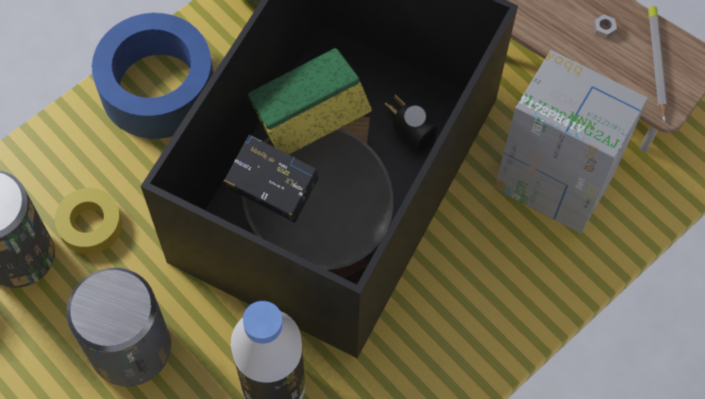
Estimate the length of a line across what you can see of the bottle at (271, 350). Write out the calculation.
Real size ≈ 5.5 cm
Edge pixels: (232, 354), (301, 348)
Size in pixels = √((301 - 232)² + (354 - 348)²) = 69 px
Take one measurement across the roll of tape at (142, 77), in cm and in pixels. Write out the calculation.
Real size ≈ 12.1 cm
Edge pixels: (114, 122), (181, 18)
Size in pixels = √((181 - 114)² + (122 - 18)²) = 124 px
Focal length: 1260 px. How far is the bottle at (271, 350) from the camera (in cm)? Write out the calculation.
Distance = focal length · real size / size in pixels = 1260 · 5.5 / 69 = 100.4 cm
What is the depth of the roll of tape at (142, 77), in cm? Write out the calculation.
Distance = focal length · real size / size in pixels = 1260 · 12.1 / 124 = 123.0 cm
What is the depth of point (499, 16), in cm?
111.1
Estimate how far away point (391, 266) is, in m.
1.076
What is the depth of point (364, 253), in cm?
110.9
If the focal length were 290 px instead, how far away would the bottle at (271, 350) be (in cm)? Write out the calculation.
Distance = focal length · real size / size in pixels = 290 · 5.5 / 69 = 23.1 cm
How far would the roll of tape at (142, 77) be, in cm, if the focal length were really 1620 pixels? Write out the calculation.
Distance = focal length · real size / size in pixels = 1620 · 12.1 / 124 = 158.1 cm
